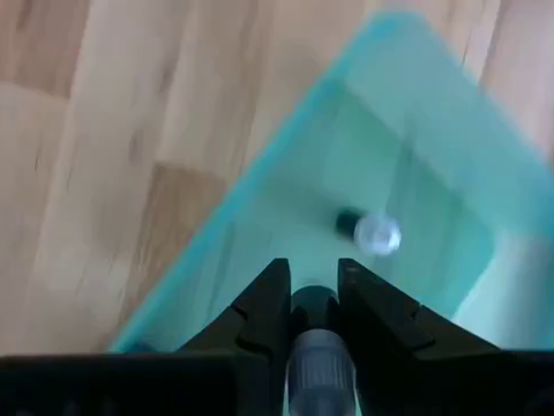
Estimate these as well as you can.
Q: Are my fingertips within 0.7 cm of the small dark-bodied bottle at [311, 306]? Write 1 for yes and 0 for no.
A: 0
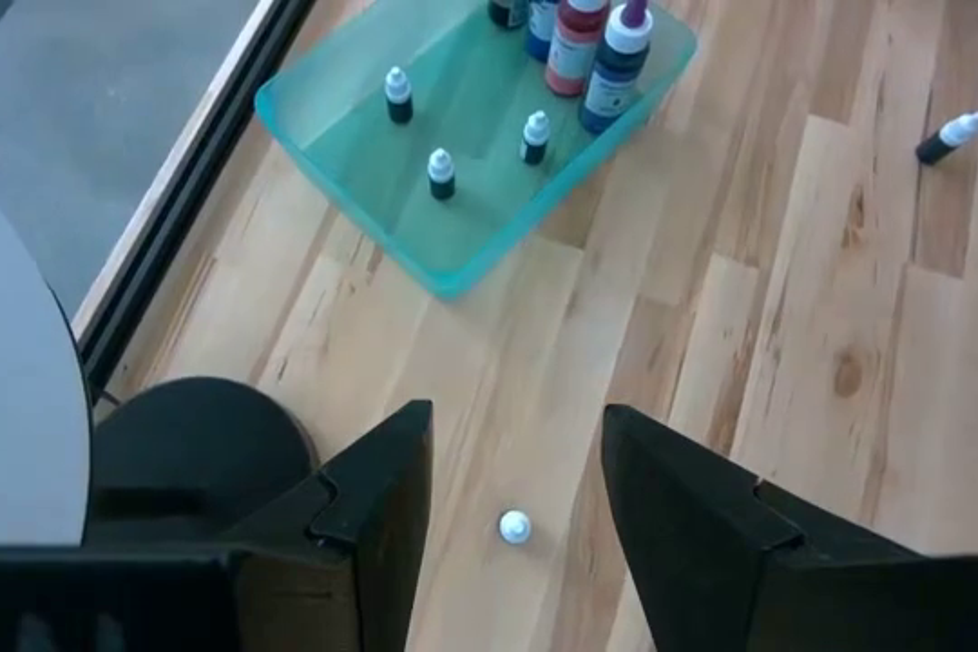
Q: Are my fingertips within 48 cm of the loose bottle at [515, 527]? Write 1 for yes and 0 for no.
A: 1
